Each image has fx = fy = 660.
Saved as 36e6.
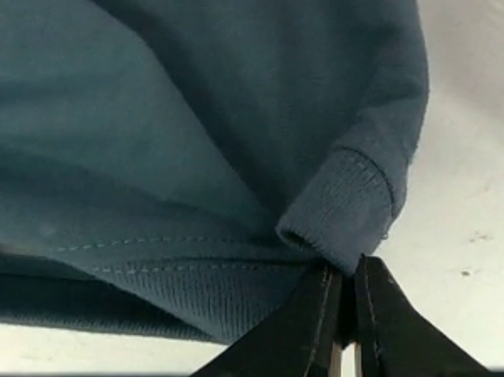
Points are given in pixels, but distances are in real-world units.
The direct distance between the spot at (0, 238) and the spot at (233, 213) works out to six centimetres.
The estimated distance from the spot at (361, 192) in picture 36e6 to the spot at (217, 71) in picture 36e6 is seven centimetres.
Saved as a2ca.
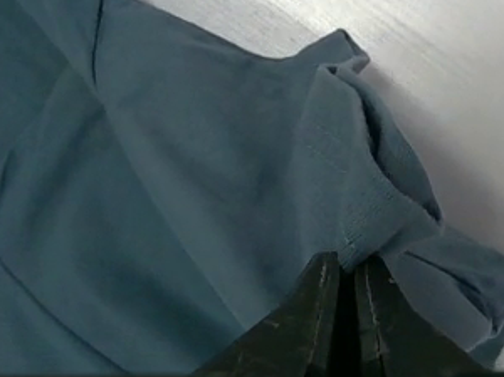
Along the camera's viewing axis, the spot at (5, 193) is thirty-seven centimetres out.
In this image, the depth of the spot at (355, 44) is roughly thirty-three centimetres.
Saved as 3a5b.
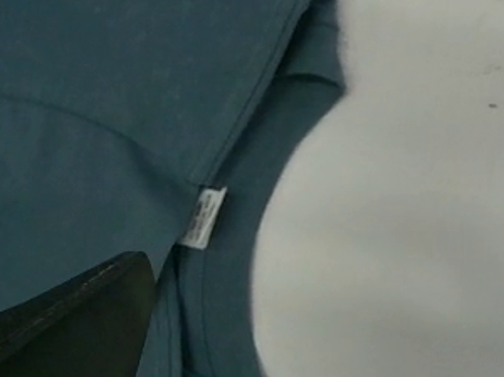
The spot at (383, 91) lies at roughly twenty-nine centimetres from the camera.
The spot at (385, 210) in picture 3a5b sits twenty-nine centimetres from the camera.
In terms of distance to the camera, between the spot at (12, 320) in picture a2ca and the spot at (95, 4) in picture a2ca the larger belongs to the spot at (12, 320) in picture a2ca.
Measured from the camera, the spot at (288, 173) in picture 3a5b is twenty-nine centimetres away.
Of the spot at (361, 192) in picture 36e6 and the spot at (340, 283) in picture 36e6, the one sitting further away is the spot at (361, 192) in picture 36e6.
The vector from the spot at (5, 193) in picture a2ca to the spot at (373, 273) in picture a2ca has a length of twenty-nine centimetres.
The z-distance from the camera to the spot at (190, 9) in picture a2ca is thirty-five centimetres.
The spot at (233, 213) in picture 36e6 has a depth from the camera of nineteen centimetres.
